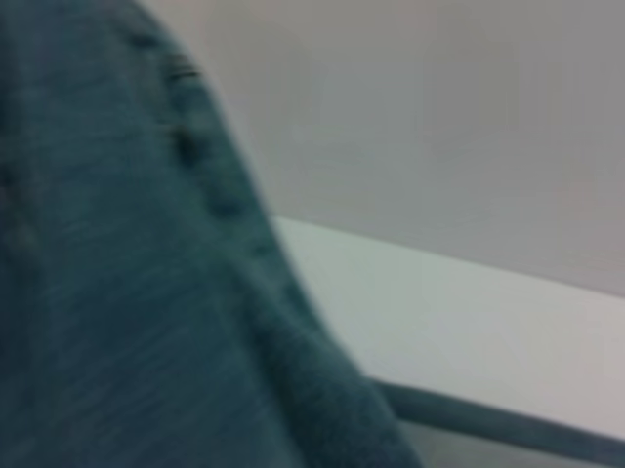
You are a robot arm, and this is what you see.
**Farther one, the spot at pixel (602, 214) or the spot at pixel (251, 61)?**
spot at pixel (251, 61)

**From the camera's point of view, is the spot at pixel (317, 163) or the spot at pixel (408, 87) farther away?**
spot at pixel (317, 163)

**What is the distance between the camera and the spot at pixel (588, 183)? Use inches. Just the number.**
13.0

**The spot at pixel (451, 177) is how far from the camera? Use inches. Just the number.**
14.4

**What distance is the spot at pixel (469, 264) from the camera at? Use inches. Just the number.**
15.1

